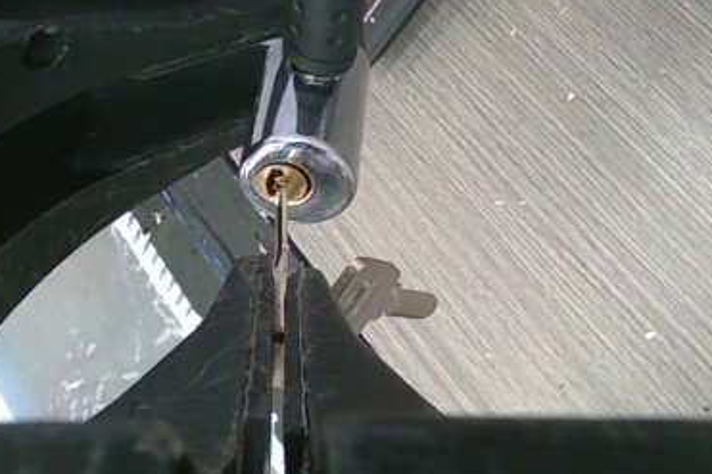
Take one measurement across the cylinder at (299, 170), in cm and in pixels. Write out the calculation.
True size ≈ 3.0 cm
Edge pixels: (291, 220), (314, 78)
Size in the image = √((314 − 291)² + (220 − 78)²) = 144 px
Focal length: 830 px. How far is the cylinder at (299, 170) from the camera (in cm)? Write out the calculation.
Distance from the camera = focal length × true size / size in the image = 830 × 3.0 / 144 = 17.3 cm
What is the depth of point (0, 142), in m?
0.190
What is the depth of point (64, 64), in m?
0.160
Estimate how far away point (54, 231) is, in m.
0.183
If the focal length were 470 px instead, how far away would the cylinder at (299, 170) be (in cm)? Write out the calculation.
Distance from the camera = focal length × true size / size in the image = 470 × 3.0 / 144 = 9.8 cm
